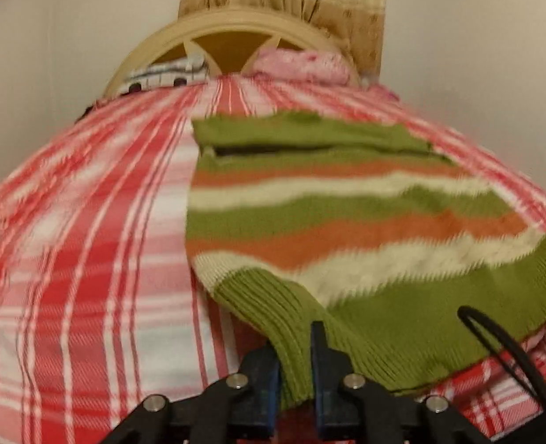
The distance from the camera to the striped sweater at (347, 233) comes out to 0.22 m.
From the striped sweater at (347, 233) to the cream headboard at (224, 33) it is 1.91 m.
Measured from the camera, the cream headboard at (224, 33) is 1.52 m away.
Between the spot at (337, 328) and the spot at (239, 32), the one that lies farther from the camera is the spot at (239, 32).
